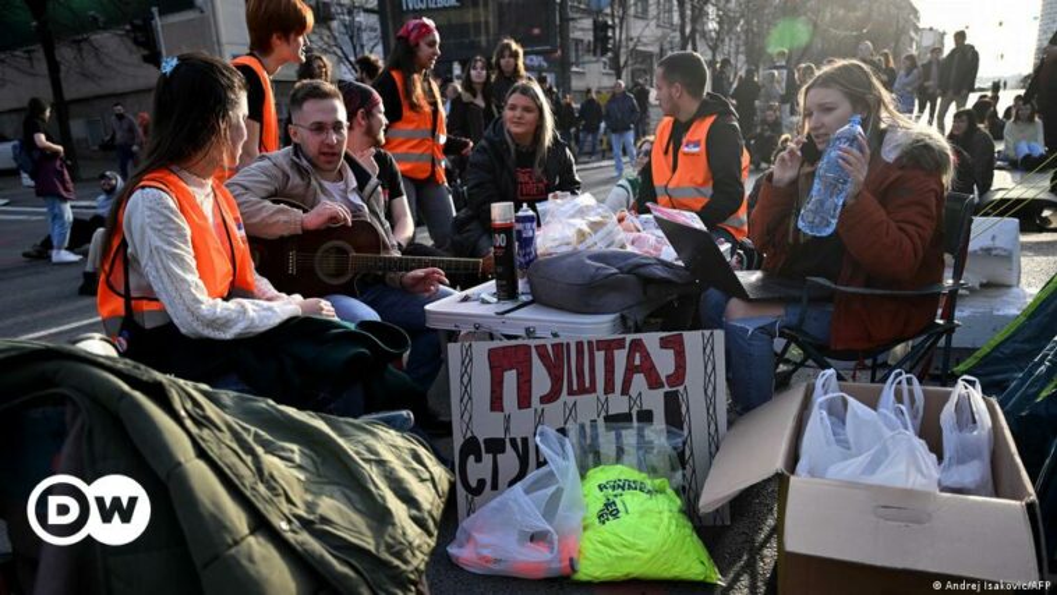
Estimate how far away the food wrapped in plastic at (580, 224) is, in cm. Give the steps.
Endpoints: (537, 232), (623, 232)
Real size ≈ 33.7 cm
Size in the image = 623 − 537 = 86 px
Focal length ≈ 740 px
Depth = focal length × real size / size in the image = 740 × 33.7 / 86 = 290.0 cm
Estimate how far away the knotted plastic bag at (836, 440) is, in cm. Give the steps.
Endpoints: (795, 470), (880, 417)
Real size ≈ 26.6 cm
Size in the image = √((880 − 795)² + (470 − 417)²) = 100 px
Depth = focal length × real size / size in the image = 740 × 26.6 / 100 = 196.8 cm
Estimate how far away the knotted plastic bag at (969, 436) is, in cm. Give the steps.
Endpoints: (966, 376), (966, 494)
Real size ≈ 31.5 cm
Size in the image = 494 − 376 = 118 px
Depth = focal length × real size / size in the image = 740 × 31.5 / 118 = 197.5 cm
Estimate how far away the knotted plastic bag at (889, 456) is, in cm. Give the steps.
Endpoints: (826, 473), (939, 485)
Real size ≈ 27.1 cm
Size in the image = √((939 − 826)² + (485 − 473)²) = 114 px
Depth = focal length × real size / size in the image = 740 × 27.1 / 114 = 175.9 cm
